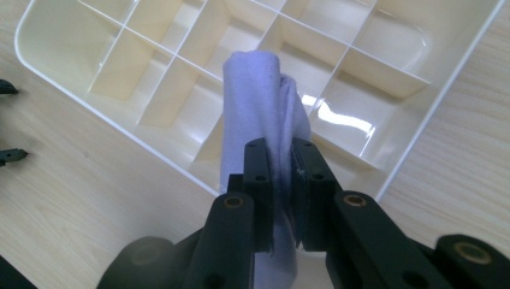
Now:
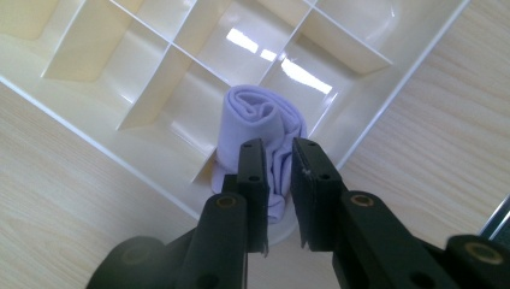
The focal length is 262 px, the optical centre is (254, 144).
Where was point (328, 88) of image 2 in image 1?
[372, 117]
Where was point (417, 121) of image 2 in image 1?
[465, 147]
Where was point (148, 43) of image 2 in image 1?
[209, 87]
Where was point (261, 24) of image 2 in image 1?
[305, 66]
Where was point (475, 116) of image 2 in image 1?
out of view
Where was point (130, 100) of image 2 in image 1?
[191, 134]
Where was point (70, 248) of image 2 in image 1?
hidden
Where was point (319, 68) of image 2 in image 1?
[359, 100]
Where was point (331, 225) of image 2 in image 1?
on the gripper
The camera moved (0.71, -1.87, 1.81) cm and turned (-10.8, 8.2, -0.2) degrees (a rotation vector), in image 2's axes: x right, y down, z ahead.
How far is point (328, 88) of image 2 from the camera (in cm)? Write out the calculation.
Same point in image 1: (372, 117)
Lens distortion: small
Corrected for the turn = (372, 117) rotated by (10.8, -8.2, 0.2) degrees = (333, 69)
Parallax in y = 69 - 88 = -19 px
Pixels from centre = 69 - 144 = -75 px
Depth = (focal length * move down - pixels from centre * move ahead) / parallax = (262 * (-1.87) - (-75) * 1.81) / (-19) = (-489.94 - (-135.75)) / (-19) = -354.19 / (-19) = 18.6 cm
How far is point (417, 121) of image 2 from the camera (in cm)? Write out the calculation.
Same point in image 1: (465, 147)
Lens distortion: small
Corrected for the turn = (465, 147) rotated by (10.8, -8.2, 0.2) degrees = (412, 100)
Parallax in y = 100 - 121 = -21 px
Pixels from centre = 100 - 144 = -44 px
Depth = (focal length * move down - pixels from centre * move ahead) / parallax = (262 * (-1.87) - (-44) * 1.81) / (-21) = (-489.94 - (-79.64)) / (-21) = -410.3 / (-21) = 19.5 cm
